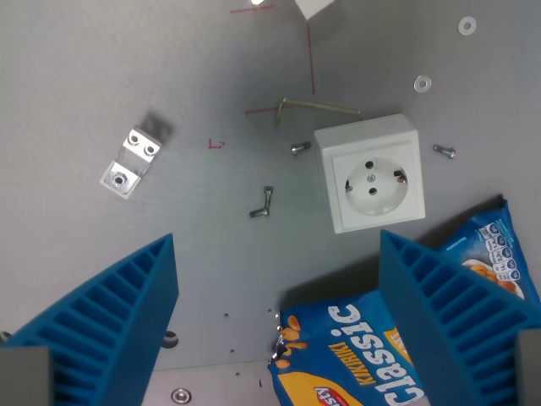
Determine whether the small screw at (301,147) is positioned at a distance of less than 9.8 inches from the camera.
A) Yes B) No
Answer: B
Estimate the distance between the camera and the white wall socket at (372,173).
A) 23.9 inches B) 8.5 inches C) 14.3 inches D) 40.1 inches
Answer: C
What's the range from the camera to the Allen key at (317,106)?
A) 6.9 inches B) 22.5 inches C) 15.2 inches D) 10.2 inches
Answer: C
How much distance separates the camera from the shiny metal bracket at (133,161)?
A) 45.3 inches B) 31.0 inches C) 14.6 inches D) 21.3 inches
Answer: C
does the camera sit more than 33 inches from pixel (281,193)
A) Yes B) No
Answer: B
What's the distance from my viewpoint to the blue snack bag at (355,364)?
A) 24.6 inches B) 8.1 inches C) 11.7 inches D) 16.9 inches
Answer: D
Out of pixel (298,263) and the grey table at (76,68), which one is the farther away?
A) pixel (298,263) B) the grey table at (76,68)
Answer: A
